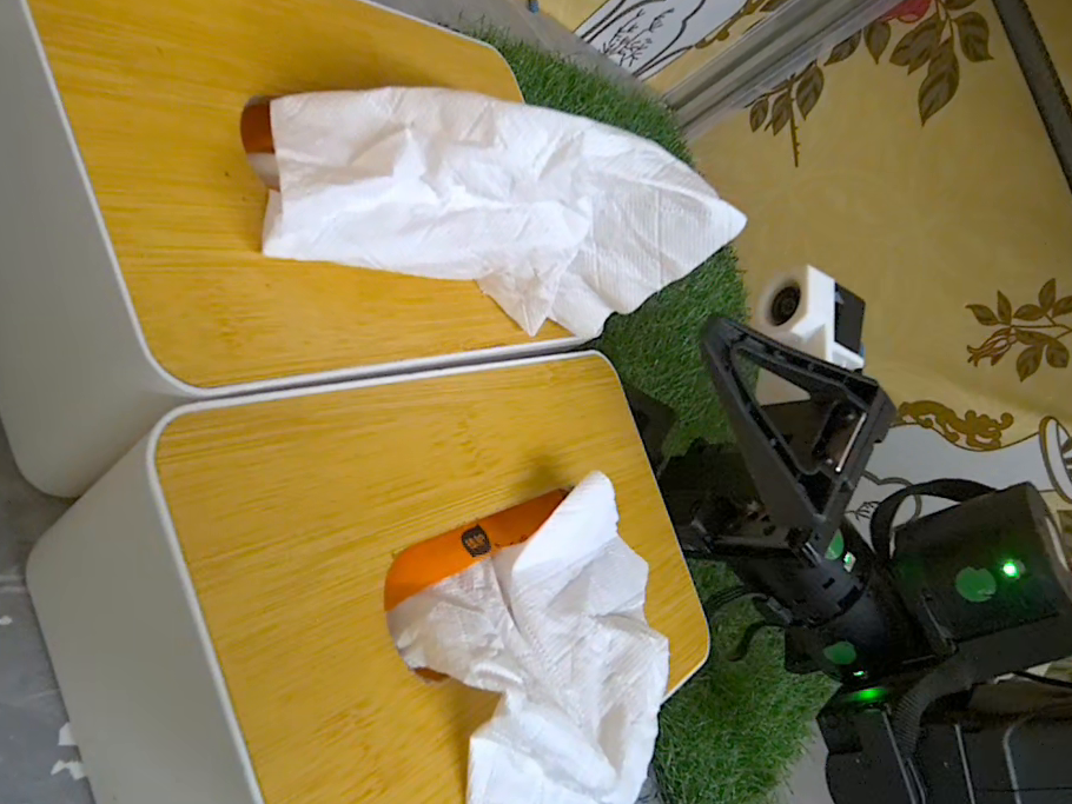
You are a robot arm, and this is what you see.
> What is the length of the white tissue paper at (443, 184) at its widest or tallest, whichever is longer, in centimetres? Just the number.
13.2
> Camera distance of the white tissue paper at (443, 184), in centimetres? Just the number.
21.9
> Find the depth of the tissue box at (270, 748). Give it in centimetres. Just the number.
17.3
